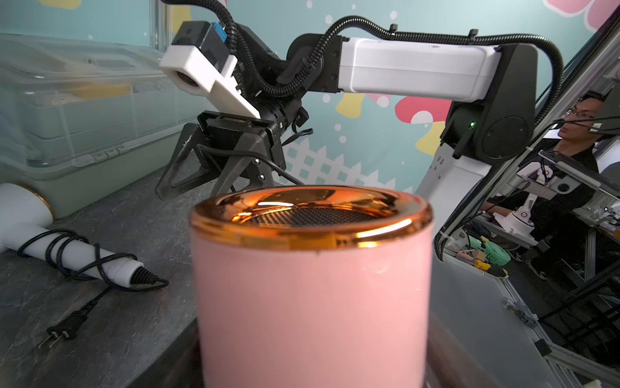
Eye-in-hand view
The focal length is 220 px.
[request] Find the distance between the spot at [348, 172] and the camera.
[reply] The distance between the camera and the spot at [348, 172] comes out to 709 mm.
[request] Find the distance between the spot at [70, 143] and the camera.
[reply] The distance between the camera and the spot at [70, 143] comes out to 325 mm.
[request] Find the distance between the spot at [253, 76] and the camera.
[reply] The distance between the camera and the spot at [253, 76] comes out to 262 mm.
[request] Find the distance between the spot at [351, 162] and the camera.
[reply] The distance between the camera and the spot at [351, 162] comes out to 693 mm.
